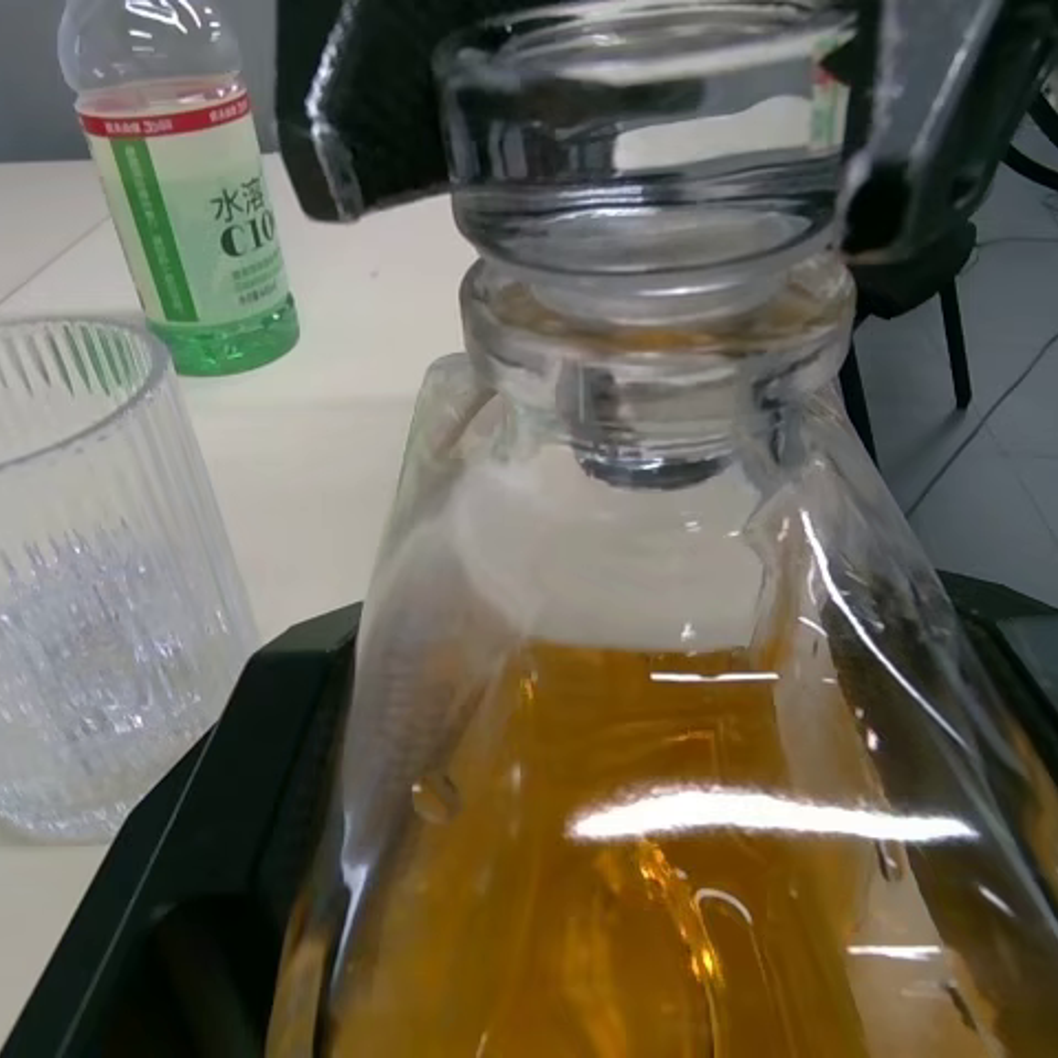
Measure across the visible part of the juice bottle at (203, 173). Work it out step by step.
Actual span ≈ 5.9 cm
Opposite edges: (107, 198), (261, 159)
Span in the image = √((261 - 107)² + (198 - 159)²) = 159 px
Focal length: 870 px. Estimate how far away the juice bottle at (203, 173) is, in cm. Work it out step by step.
Depth = focal length × actual span / span in the image = 870 × 5.9 / 159 = 32.3 cm
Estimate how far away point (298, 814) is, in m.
0.063
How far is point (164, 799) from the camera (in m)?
0.064
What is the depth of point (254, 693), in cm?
7.2
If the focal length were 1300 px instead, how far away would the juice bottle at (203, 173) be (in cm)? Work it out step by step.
Depth = focal length × actual span / span in the image = 1300 × 5.9 / 159 = 48.2 cm
